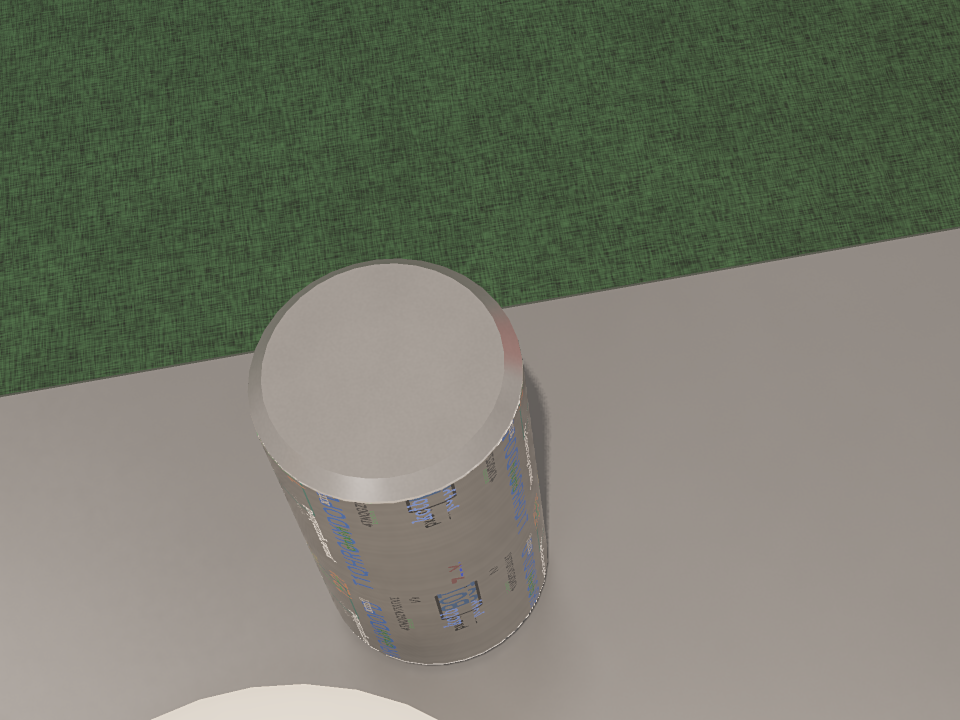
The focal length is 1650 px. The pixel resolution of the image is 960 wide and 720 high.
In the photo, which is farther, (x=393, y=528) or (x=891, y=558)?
(x=891, y=558)

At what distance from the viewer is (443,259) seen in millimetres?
1338

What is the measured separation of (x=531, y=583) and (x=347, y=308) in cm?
11.3

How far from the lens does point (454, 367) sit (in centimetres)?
38.9

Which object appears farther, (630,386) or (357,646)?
(630,386)

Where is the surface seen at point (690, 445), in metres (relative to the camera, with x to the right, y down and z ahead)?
(0.065, 0.026, 0.508)

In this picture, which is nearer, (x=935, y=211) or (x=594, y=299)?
(x=594, y=299)

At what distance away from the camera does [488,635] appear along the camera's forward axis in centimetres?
46.8

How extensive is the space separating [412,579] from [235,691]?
0.08 m

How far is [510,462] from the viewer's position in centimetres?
39.8

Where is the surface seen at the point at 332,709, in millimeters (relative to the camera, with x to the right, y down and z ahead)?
(-41, 98, 463)

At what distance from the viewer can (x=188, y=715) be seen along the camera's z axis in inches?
18.32

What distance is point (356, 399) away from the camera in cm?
38.7

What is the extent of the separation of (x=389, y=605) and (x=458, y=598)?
0.02m

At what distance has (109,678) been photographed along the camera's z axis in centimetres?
48.8

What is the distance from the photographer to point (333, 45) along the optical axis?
1.46 m

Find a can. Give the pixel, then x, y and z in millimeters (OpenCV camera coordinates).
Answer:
[406, 455], at (-17, 22, 379)

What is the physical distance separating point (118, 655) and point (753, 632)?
0.19 meters
